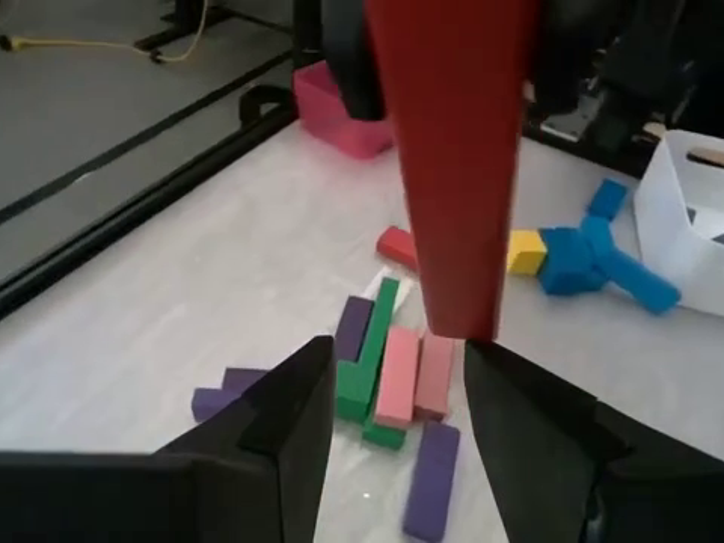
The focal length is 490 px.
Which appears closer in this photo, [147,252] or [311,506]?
[311,506]

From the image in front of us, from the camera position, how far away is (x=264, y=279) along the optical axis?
43.9cm

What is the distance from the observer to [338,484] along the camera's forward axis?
32.0 centimetres

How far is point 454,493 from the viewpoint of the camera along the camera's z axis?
0.325 meters

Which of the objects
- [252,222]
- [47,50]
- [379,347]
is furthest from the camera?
[47,50]

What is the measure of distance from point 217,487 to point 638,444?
51 millimetres

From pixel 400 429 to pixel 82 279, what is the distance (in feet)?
0.992

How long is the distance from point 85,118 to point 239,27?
1392mm

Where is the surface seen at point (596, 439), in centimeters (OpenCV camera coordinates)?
(3.0, 2.1, 6.3)

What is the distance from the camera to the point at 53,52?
281.7 cm

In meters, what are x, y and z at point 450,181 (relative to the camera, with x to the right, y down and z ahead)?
(0.011, -0.011, 0.062)

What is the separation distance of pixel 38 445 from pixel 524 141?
62.0 cm

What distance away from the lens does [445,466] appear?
32.2 cm

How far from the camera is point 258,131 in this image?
1.937 feet

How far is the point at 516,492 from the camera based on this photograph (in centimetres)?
8.0

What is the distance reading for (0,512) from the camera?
3.5 cm

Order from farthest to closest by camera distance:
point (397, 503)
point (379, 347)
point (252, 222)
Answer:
1. point (252, 222)
2. point (379, 347)
3. point (397, 503)

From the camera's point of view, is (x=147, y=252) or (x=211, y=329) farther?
(x=147, y=252)

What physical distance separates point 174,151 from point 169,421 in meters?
2.121

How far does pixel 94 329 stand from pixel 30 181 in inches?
79.45

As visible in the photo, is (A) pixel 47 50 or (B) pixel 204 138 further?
(A) pixel 47 50

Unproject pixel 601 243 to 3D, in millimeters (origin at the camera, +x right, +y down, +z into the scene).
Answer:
(231, -27, 482)

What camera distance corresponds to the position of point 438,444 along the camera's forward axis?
33.3cm
